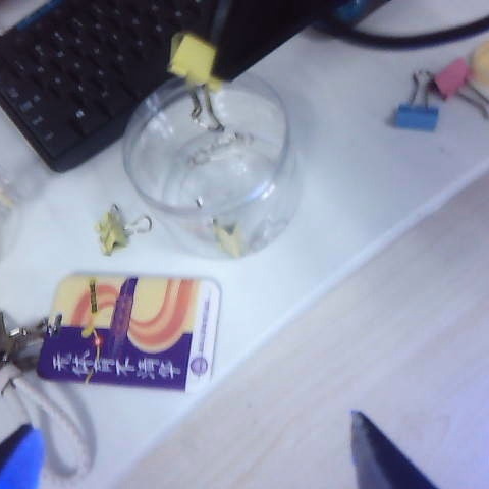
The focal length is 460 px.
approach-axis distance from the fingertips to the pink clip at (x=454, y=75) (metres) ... 0.263
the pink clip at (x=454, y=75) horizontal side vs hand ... right
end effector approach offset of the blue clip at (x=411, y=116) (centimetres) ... 24.5
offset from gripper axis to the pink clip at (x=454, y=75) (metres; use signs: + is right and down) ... (0.151, -0.028)
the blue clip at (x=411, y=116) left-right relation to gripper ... right
